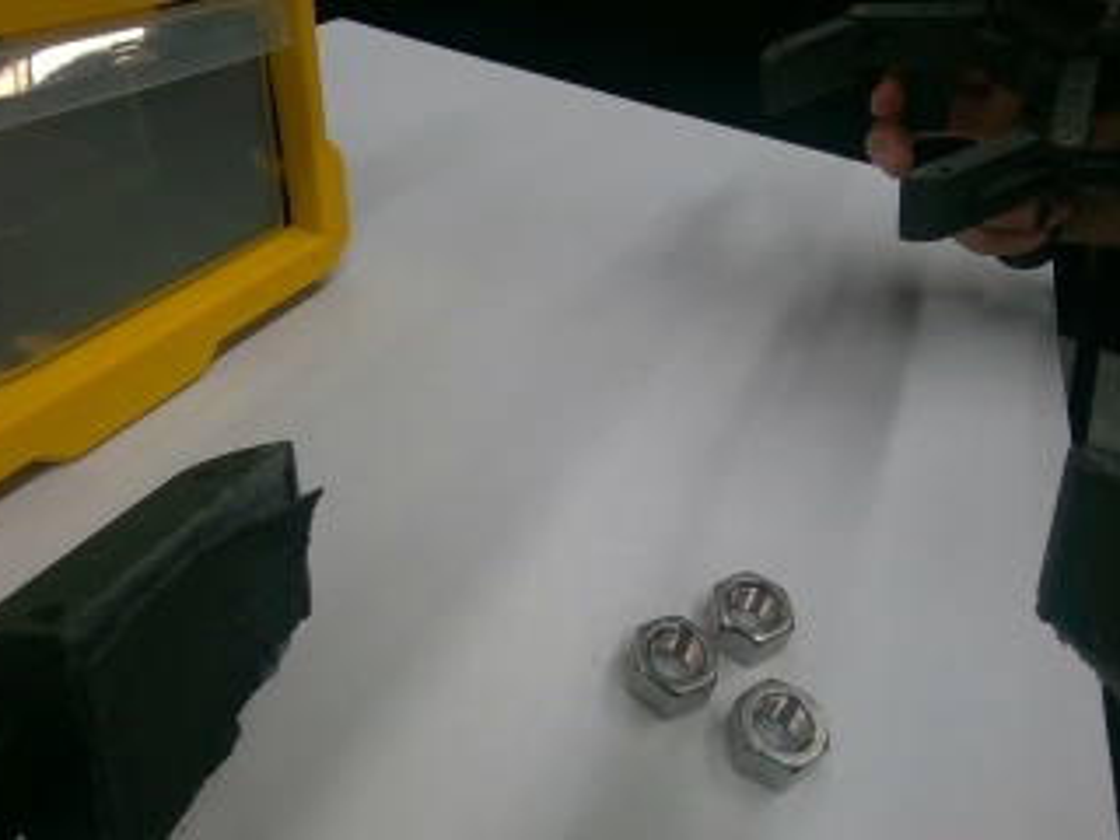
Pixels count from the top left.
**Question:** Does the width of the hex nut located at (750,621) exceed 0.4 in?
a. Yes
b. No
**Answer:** a.

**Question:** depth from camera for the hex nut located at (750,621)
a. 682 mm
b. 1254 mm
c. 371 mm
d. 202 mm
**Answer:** d.

